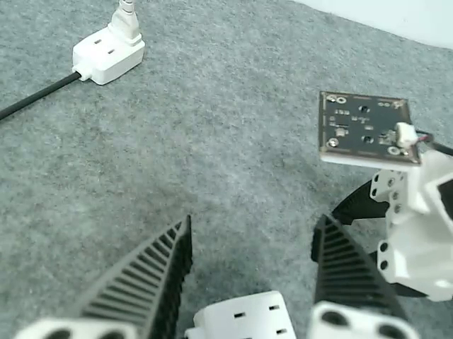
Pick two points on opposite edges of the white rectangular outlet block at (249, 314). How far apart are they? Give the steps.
True size ≈ 5.1 cm
Edges: (195, 314), (288, 314)
Apparent size = 288 - 195 = 93 px
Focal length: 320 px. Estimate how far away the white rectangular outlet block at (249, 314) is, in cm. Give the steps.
Depth = focal length * true size / apparent size = 320 * 5.1 / 93 = 17.5 cm
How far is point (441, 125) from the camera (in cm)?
43.6
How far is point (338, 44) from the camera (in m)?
0.44
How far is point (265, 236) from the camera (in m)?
0.22
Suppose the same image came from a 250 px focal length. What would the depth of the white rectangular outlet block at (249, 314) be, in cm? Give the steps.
Depth = focal length * true size / apparent size = 250 * 5.1 / 93 = 13.7 cm
